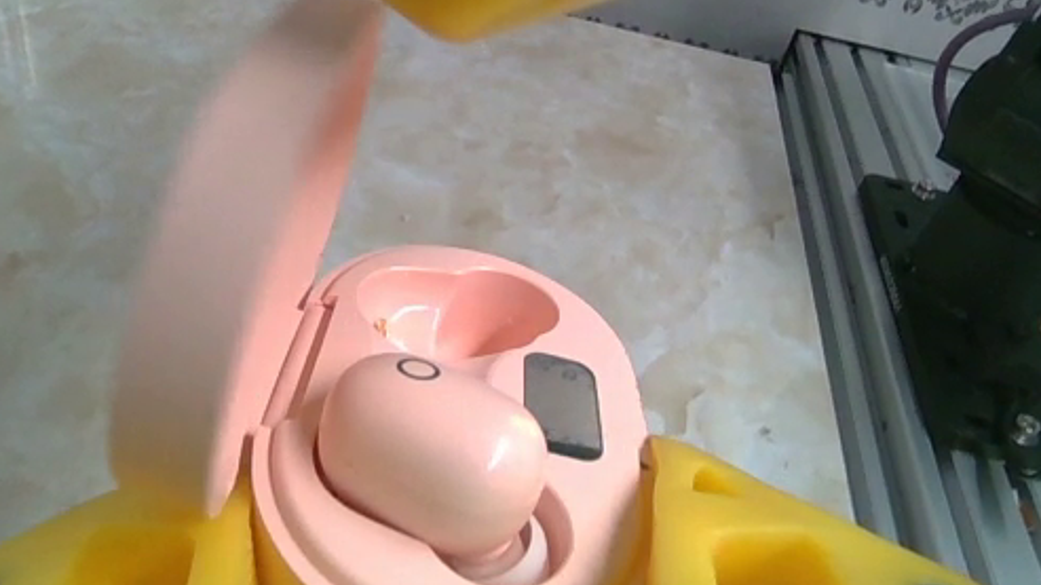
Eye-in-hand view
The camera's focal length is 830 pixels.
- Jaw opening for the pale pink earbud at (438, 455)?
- 0.6 inches
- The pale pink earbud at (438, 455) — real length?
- 0.8 inches
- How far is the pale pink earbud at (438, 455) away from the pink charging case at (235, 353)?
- 0.8 inches
